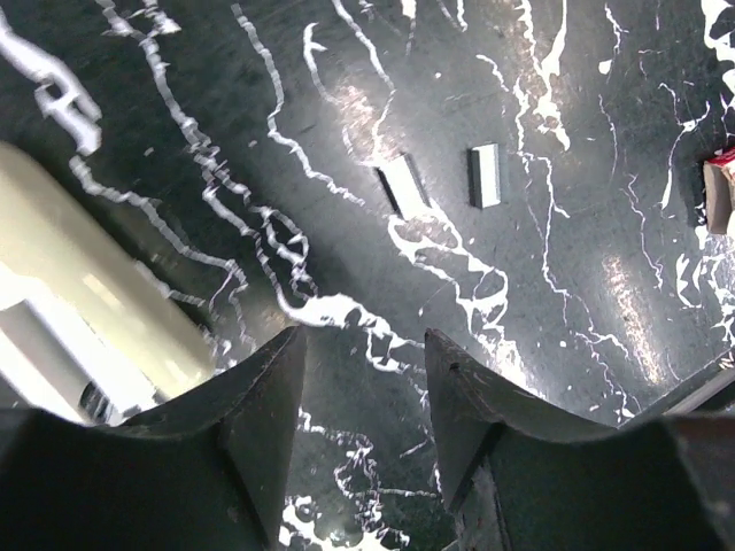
foreground pick, the point at [682, 443] vs the point at [120, 367]: The point at [682, 443]
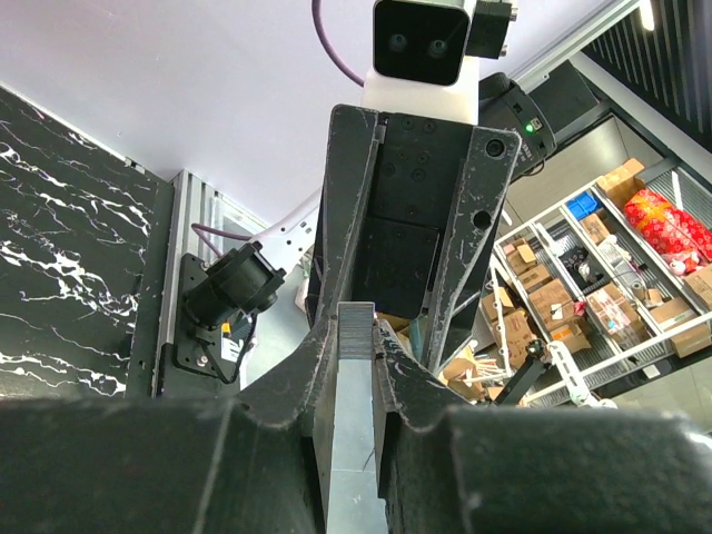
foreground pick, the point at [241, 329] vs the point at [671, 168]: The point at [241, 329]
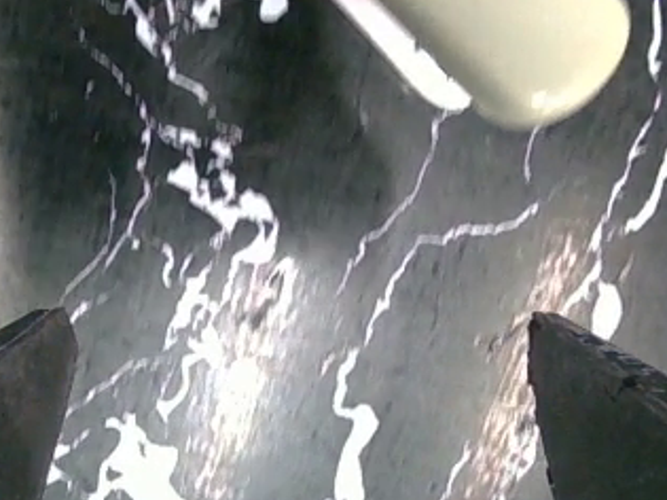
foreground pick, the point at [223, 227] vs the point at [485, 34]: The point at [485, 34]
